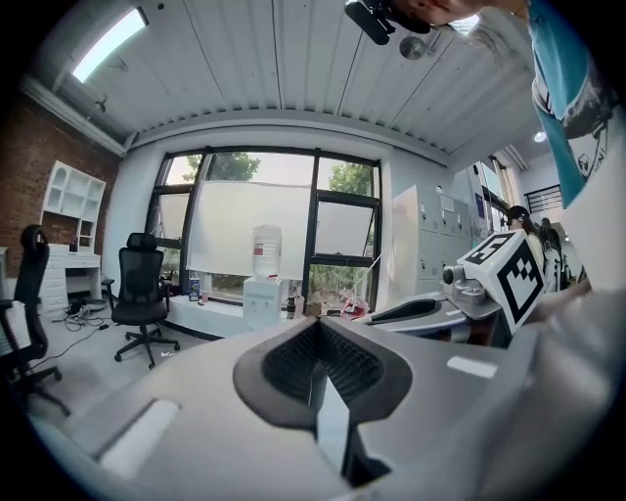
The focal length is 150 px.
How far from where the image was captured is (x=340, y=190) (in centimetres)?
189.2

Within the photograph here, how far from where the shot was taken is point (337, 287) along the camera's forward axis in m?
1.865

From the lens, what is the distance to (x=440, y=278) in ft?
3.703

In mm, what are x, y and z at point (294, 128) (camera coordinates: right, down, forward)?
(-243, -1467, 1512)

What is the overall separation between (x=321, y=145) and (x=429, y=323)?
215.9 centimetres

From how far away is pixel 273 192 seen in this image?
177.7 cm

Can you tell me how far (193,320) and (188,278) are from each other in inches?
24.14

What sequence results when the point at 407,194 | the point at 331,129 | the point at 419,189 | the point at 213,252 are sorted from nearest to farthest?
the point at 419,189, the point at 407,194, the point at 331,129, the point at 213,252

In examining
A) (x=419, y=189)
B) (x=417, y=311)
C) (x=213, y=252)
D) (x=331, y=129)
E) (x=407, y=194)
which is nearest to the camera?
(x=417, y=311)

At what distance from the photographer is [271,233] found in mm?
1224

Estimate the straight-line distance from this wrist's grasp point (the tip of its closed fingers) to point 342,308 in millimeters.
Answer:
1736

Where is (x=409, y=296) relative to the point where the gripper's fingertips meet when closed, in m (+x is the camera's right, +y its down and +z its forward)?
(0.848, 0.381, 1.060)

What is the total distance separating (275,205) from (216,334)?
1675mm

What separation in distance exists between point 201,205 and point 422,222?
2.583 metres

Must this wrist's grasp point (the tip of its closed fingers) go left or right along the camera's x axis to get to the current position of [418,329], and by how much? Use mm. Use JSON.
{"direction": "right", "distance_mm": 82}

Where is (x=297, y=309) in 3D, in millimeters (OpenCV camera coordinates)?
(-181, 660, 1506)

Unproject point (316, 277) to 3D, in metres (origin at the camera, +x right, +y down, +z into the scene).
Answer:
(0.021, 0.370, 1.838)

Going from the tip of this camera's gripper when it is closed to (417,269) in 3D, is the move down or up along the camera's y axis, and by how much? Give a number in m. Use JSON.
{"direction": "down", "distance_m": 0.132}

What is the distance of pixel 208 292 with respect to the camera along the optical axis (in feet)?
5.703

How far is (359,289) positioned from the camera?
1.921m

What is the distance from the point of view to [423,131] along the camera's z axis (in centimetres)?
142.4

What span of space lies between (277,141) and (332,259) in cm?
171.5

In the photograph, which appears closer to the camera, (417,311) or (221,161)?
(417,311)

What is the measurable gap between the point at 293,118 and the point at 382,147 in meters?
1.174

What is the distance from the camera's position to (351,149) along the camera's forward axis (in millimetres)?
1722

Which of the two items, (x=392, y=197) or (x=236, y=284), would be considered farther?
(x=236, y=284)

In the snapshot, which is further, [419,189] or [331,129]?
[331,129]
